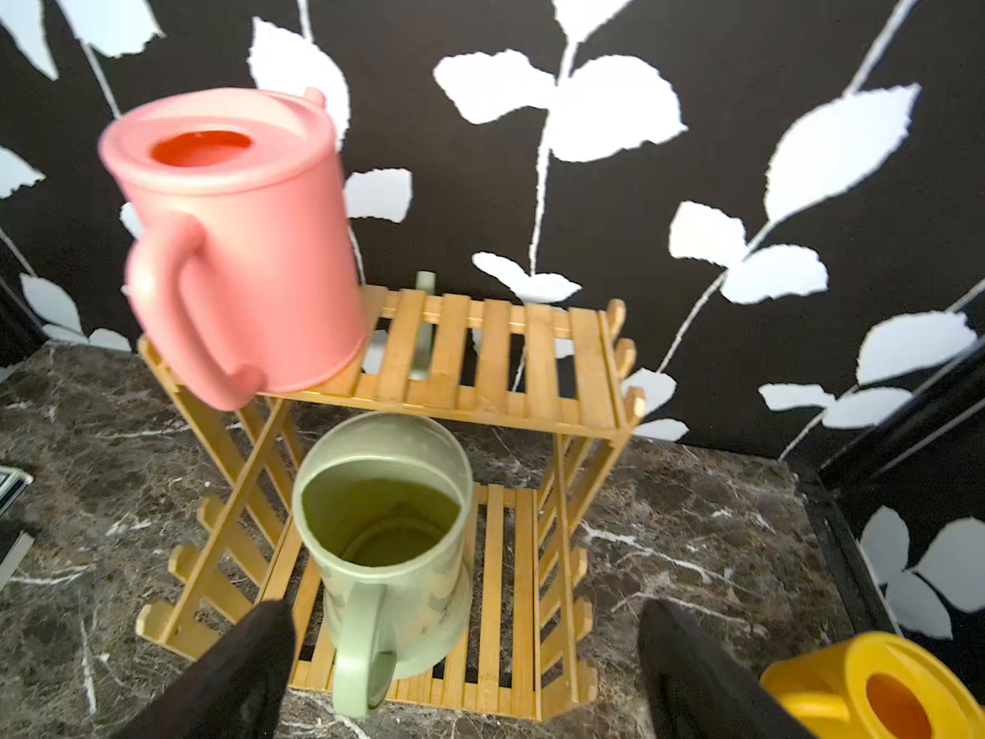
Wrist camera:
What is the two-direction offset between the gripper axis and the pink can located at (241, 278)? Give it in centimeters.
left 10.0 cm; up 4.3 cm
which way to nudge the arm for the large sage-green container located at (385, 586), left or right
left
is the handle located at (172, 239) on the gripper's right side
no
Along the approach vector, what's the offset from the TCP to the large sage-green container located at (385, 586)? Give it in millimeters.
103 mm
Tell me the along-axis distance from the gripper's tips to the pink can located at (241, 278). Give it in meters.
0.123 m
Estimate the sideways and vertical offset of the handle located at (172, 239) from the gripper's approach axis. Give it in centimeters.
left 11.1 cm; up 6.2 cm
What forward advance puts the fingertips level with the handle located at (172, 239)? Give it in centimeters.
9.9 cm
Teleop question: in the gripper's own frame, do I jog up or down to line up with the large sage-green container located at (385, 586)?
down
